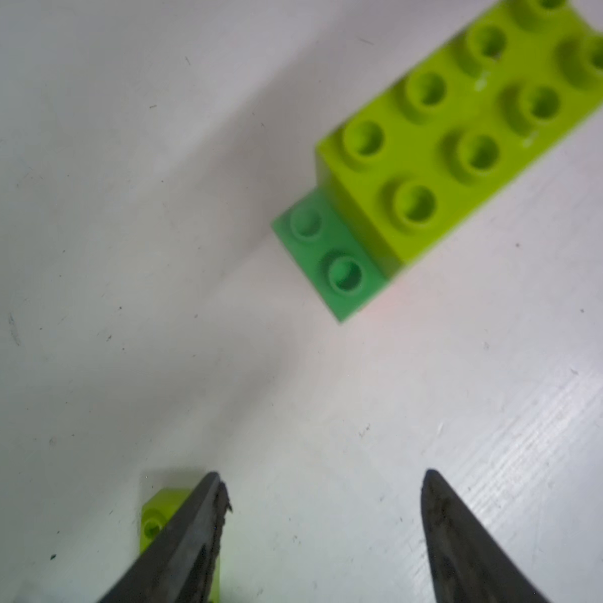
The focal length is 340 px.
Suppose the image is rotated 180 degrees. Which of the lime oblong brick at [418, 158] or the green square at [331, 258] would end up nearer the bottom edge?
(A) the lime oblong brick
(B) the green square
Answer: (A) the lime oblong brick
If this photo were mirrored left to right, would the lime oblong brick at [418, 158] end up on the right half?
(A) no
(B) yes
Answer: (A) no
